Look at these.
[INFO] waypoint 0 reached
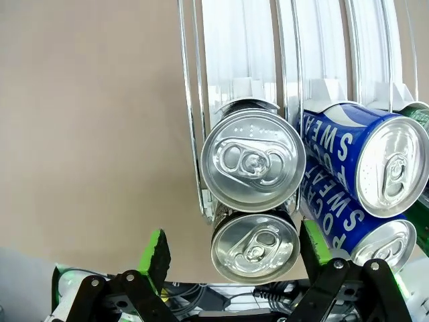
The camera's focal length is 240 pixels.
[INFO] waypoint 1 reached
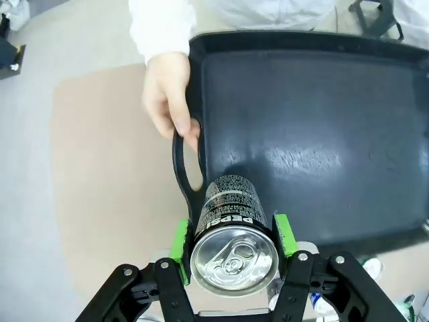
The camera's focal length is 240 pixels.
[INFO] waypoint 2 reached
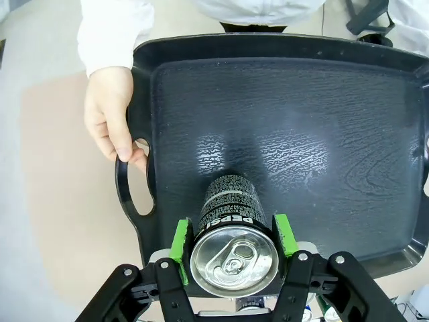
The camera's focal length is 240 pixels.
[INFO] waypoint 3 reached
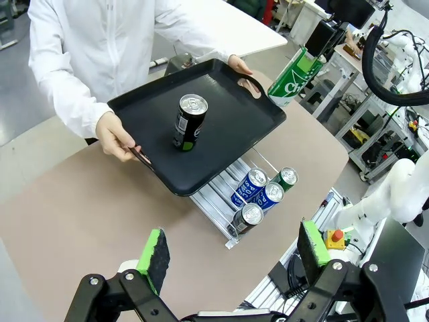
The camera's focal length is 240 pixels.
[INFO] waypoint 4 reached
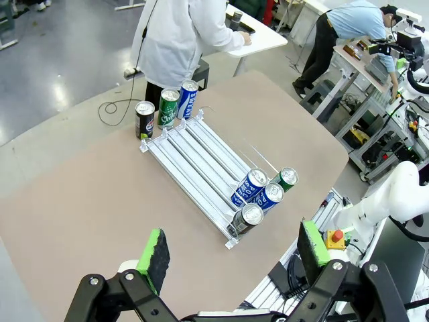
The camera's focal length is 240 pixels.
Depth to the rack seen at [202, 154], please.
73 cm
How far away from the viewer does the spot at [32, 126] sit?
151 cm
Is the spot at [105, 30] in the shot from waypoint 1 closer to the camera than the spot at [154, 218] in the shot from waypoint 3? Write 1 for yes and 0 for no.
0
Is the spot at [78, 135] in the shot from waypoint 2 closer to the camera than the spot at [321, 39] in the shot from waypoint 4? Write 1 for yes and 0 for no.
1
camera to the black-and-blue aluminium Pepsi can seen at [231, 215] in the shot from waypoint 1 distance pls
14 cm
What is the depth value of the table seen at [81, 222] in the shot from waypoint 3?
53 cm
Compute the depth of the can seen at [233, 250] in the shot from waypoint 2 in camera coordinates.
12 cm
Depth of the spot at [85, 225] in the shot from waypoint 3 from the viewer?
53 cm
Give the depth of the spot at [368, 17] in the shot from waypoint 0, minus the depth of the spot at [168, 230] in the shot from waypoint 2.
-10 cm
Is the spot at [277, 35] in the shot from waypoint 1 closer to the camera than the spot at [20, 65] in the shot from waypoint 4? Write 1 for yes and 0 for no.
1
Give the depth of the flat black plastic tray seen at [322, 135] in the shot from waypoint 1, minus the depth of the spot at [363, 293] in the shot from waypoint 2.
21 cm
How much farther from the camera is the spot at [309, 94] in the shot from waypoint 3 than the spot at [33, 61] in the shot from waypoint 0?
205 cm
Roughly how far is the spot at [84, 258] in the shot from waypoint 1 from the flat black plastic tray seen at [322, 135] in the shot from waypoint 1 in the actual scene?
59 cm
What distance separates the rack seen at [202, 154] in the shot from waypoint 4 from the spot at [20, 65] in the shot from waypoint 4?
246 cm
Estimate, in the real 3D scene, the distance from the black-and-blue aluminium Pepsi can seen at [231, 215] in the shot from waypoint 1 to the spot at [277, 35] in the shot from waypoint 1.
23 cm
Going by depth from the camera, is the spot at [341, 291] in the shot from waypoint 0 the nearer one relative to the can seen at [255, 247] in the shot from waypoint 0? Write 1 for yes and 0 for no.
1
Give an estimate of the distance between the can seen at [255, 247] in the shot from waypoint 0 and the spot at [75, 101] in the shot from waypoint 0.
24 cm
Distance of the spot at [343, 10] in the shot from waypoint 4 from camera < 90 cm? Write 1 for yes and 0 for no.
0
